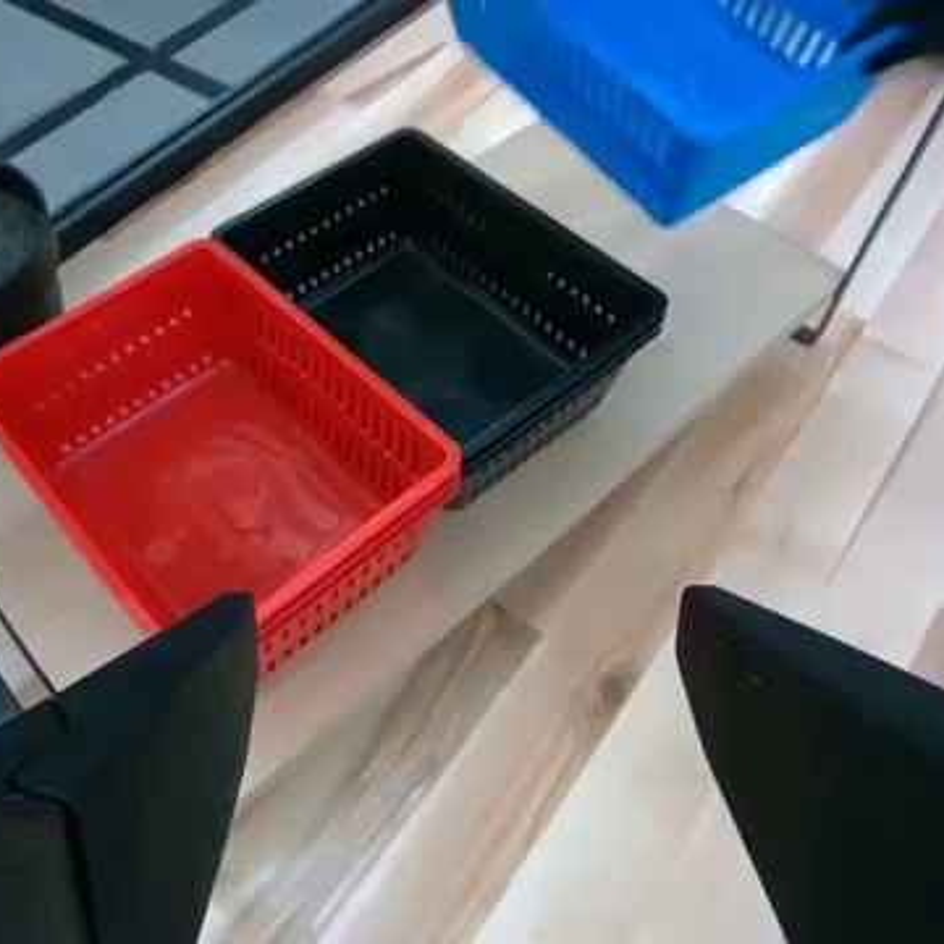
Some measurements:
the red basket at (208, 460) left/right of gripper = Left
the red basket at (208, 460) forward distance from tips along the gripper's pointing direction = 23.8cm
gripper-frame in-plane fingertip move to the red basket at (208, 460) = Left: 8.6cm, down: 5.7cm
